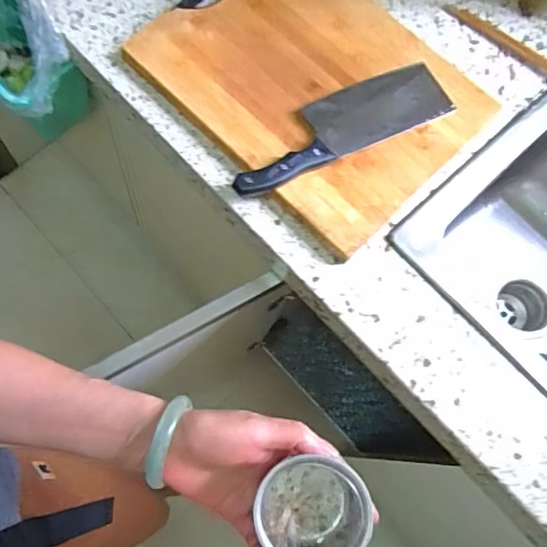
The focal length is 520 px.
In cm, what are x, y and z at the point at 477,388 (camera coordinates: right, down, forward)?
(22.4, 12.9, 61.0)

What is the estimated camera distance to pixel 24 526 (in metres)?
0.456

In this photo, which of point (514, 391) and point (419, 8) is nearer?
point (514, 391)

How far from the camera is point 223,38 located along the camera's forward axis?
68.8 centimetres

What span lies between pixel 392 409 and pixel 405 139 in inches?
29.48

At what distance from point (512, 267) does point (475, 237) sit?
0.265 feet

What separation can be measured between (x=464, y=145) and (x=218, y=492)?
514mm

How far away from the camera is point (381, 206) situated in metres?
0.640

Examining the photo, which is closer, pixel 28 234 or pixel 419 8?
pixel 419 8

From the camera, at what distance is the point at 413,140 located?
0.670 meters

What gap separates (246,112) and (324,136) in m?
0.100

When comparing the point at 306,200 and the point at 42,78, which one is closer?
the point at 306,200

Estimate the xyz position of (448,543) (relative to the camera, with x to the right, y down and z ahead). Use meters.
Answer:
(0.400, 0.624, 1.238)

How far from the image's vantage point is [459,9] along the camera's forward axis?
77.7 cm

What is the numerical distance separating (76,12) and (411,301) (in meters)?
0.581

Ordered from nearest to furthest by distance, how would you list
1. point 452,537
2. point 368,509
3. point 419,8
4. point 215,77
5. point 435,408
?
point 368,509 < point 435,408 < point 215,77 < point 419,8 < point 452,537

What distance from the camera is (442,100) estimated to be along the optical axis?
694 mm

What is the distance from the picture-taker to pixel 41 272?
4.595ft

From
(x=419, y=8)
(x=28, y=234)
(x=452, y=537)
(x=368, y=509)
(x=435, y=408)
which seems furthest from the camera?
(x=28, y=234)

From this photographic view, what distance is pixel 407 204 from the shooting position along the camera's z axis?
65.5cm

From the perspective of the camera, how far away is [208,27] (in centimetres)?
68.6

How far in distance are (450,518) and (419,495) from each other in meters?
0.080

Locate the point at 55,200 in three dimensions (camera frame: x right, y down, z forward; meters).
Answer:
(-0.608, -0.203, 1.407)
